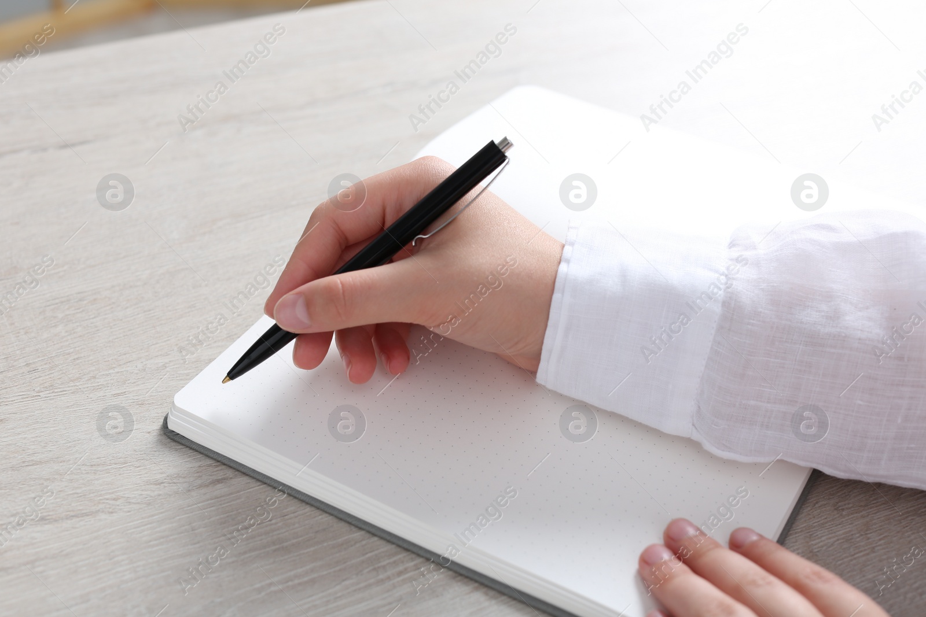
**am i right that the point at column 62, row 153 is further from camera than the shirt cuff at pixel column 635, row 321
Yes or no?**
yes

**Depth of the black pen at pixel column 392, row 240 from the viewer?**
15.5 inches

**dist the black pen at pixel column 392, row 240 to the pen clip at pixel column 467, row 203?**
1.3 inches

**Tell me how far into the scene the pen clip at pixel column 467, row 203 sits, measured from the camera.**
16.0 inches

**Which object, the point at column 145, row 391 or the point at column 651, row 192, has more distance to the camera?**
the point at column 651, row 192

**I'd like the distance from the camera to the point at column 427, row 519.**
14.0 inches

